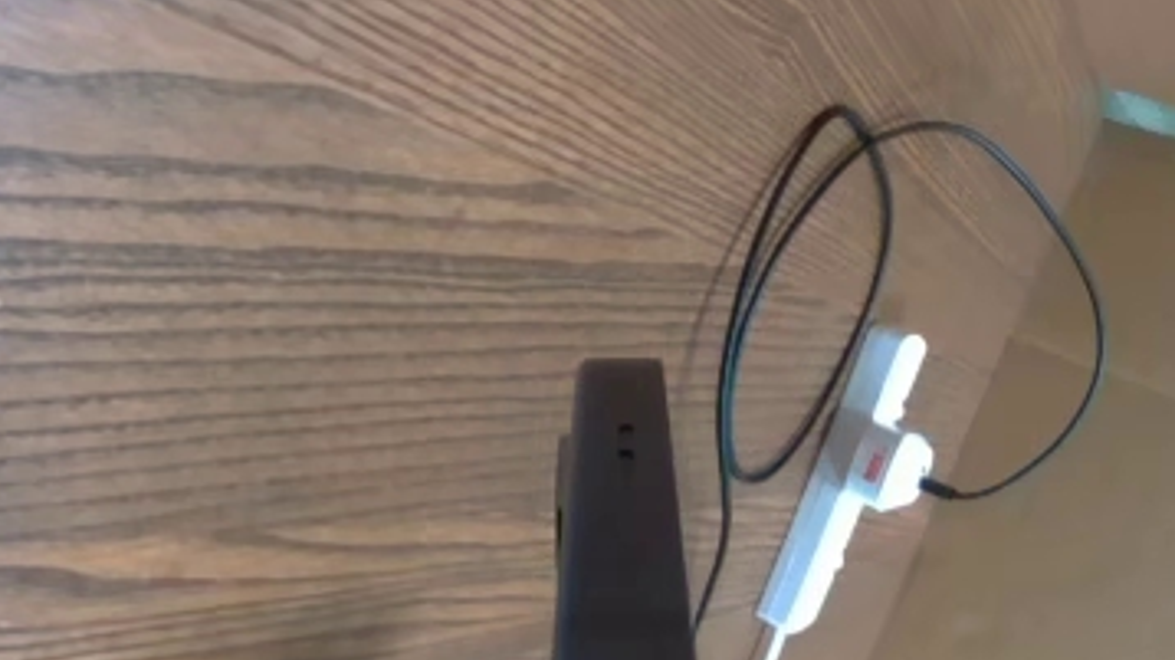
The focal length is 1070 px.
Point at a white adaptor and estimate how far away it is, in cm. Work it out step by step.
Location: (874, 461)
Edge pixels: (808, 626), (923, 339)
Size in pixels = √((923 - 808)² + (626 - 339)²) = 309 px
Actual size ≈ 20.7 cm
Depth = focal length × actual size / size in pixels = 1070 × 20.7 / 309 = 71.7 cm
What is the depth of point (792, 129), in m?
0.472
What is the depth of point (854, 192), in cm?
55.7
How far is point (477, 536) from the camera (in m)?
0.393
